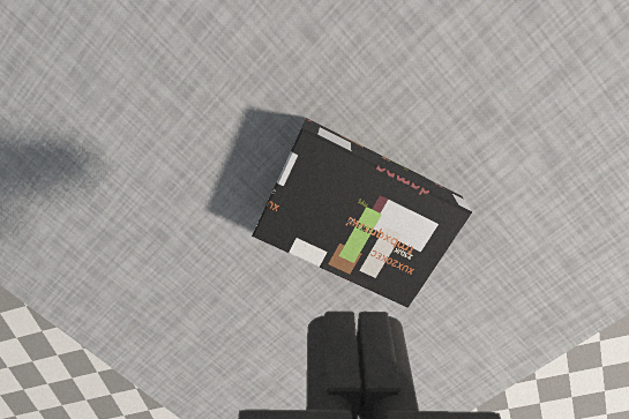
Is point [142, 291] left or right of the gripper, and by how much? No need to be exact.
Approximately 8 centimetres left.

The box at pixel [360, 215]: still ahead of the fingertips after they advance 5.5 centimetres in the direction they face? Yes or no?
Yes

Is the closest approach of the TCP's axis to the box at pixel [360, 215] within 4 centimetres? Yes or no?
Yes

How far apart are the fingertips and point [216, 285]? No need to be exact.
I estimate 12 centimetres.

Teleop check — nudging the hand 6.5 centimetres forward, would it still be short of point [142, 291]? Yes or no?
Yes

